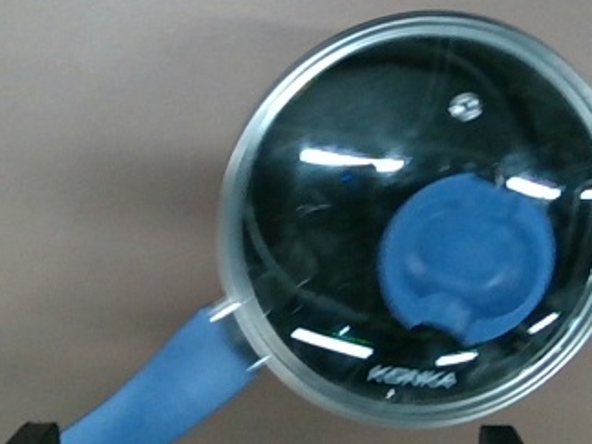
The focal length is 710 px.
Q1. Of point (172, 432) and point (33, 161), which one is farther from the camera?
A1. point (33, 161)

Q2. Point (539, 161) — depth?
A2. roughly 287 mm

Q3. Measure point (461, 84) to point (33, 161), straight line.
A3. roughly 210 mm

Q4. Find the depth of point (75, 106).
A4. roughly 347 mm

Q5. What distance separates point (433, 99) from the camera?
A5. roughly 280 mm

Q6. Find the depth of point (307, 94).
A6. roughly 280 mm

